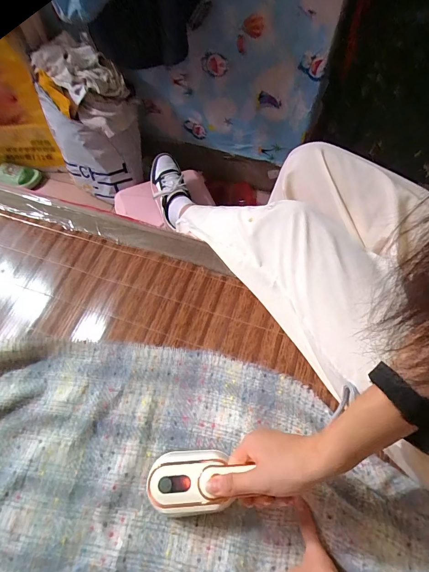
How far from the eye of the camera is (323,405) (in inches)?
18.15

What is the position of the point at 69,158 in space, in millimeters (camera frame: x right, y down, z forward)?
(-474, -417, 1061)

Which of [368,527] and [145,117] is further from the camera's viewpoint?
[145,117]

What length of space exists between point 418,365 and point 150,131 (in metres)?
1.079

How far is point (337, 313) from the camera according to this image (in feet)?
1.402

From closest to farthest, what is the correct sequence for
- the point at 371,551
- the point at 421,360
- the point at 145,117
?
the point at 421,360 < the point at 371,551 < the point at 145,117

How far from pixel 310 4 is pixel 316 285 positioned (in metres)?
0.648

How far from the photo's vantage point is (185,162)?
3.875ft

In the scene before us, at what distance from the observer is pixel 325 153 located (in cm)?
53.0

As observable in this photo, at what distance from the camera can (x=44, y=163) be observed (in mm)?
1227

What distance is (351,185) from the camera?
0.515m

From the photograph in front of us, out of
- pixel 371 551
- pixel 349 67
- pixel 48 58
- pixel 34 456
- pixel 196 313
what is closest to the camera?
pixel 371 551

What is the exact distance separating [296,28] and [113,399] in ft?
2.792

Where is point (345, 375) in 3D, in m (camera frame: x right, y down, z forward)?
(0.166, 0.114, 0.413)

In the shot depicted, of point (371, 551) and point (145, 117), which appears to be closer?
point (371, 551)

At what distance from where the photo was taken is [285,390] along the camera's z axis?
482 millimetres

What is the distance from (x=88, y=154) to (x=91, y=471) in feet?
2.983

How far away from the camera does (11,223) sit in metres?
0.636

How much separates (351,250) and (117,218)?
0.436 m

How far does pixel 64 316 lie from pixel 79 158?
0.697 metres

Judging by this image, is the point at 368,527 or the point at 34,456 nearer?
the point at 368,527

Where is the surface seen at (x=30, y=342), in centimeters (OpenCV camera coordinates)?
(-28.1, 8.6, 49.6)

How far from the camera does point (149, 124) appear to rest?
1.085m
